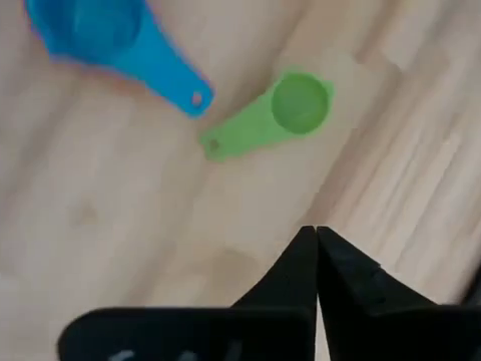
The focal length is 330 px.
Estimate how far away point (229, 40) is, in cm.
31.3
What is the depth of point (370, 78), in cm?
36.5
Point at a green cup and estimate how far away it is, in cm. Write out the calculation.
Position in the image: (288, 111)
Opposite edges: (221, 160), (326, 82)
Apparent size = sqrt((326 - 221)**2 + (160 - 82)**2) = 131 px
Physical size ~ 12.8 cm
Depth = focal length * physical size / apparent size = 330 * 12.8 / 131 = 32.2 cm
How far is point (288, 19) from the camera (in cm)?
32.7
